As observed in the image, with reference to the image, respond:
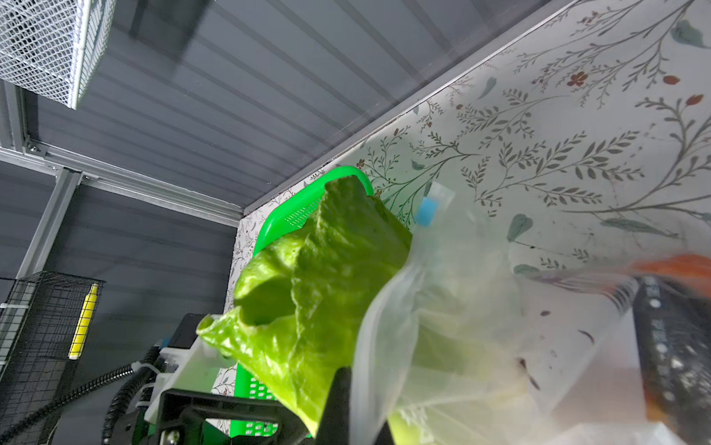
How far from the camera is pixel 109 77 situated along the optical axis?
46.2 centimetres

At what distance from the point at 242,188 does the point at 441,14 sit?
609 millimetres

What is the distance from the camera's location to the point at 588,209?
253 millimetres

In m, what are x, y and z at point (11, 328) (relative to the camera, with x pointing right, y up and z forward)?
(-0.615, -0.178, 0.540)

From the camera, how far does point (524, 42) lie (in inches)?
13.12

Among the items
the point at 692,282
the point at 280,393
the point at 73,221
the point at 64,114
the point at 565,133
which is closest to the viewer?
the point at 280,393

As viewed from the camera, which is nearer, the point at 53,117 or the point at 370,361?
the point at 370,361

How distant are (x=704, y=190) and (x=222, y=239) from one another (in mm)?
912

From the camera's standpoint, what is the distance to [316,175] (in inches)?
24.06

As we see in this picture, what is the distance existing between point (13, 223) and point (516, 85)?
35.41 inches

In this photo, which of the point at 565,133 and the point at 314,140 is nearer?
the point at 565,133

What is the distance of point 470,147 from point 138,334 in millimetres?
777

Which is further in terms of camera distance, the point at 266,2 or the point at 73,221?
the point at 73,221

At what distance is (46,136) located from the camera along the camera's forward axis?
60.1 centimetres

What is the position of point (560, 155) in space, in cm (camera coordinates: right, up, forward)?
(19.1, 5.9, 27.8)

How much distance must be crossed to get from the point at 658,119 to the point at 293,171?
0.608 m

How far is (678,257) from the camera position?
209mm

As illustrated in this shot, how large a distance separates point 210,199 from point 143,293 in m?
0.268

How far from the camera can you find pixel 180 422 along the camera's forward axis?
0.161 meters

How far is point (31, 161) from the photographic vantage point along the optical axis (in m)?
0.614

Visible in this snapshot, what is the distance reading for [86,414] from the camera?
23.59 inches

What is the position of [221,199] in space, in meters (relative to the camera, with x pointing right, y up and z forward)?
(-0.383, 0.061, 0.854)

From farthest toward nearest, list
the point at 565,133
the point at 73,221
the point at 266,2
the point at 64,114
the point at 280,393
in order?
the point at 73,221, the point at 64,114, the point at 266,2, the point at 565,133, the point at 280,393
